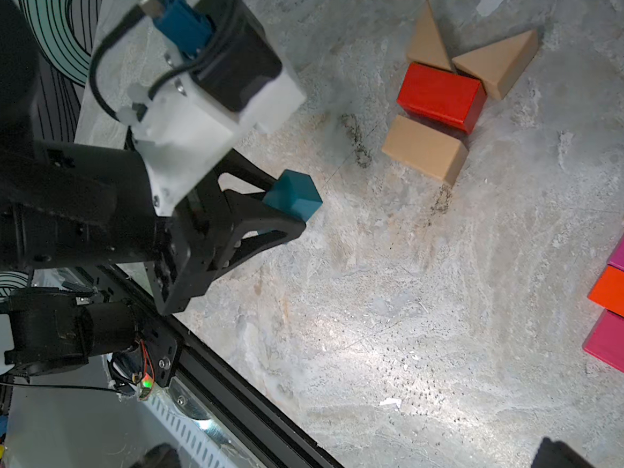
length of the red block at x=440, y=96 = 64 mm.
straight-line distance the tan block at x=423, y=148 to the red block at x=440, y=96 = 38 mm.
